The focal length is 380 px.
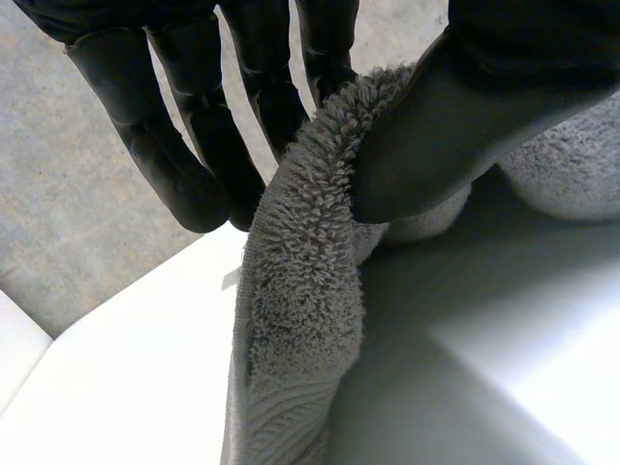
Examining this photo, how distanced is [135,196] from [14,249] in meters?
0.217

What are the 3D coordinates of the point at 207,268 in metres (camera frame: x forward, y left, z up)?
(0.519, 0.141, -0.045)

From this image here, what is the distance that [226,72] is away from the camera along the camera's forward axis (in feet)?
2.244

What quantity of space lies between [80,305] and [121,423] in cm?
48.0

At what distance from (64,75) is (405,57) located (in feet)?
2.068

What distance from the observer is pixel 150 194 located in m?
0.691

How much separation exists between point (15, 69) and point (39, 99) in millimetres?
50

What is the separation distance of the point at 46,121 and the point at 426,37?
0.734 m

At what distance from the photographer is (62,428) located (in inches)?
13.87

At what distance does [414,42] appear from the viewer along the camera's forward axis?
0.782 meters

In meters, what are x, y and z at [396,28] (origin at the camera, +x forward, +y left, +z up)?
(0.765, -0.174, 0.420)

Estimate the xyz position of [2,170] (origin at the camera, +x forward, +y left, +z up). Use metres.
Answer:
(0.616, 0.504, 0.106)

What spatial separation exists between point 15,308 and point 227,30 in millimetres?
604

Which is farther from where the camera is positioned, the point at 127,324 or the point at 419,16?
the point at 419,16

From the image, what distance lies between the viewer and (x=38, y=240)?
654 millimetres

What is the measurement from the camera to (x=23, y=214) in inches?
25.12

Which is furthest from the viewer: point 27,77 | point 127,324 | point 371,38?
point 371,38

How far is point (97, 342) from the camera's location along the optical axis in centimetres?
51.3

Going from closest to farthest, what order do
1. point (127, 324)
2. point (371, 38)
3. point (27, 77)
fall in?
point (127, 324)
point (27, 77)
point (371, 38)

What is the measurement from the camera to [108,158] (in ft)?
2.160

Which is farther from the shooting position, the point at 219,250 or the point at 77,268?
the point at 77,268

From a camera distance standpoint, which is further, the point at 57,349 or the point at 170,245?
the point at 170,245

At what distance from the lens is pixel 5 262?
646 millimetres
